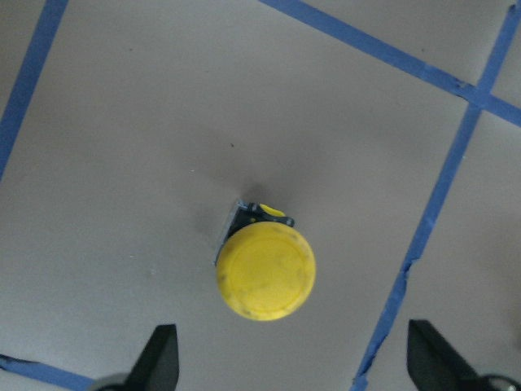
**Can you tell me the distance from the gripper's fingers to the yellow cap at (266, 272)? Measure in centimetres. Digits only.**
3.0

